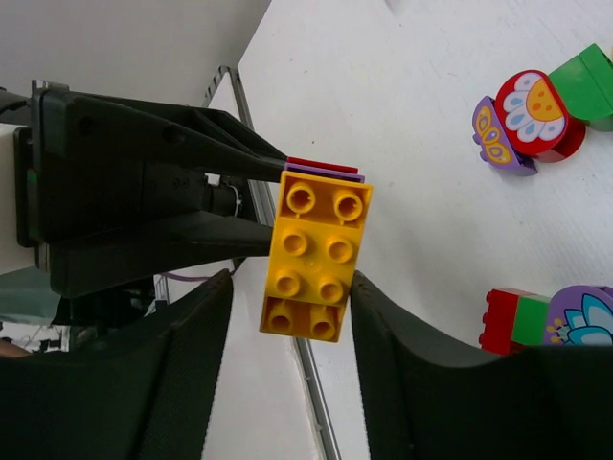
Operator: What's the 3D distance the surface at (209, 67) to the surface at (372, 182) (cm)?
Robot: Around 54.9 cm, point to point.
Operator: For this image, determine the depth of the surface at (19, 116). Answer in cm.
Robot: It's 18.4 cm away.
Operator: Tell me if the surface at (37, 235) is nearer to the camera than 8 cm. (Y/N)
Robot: N
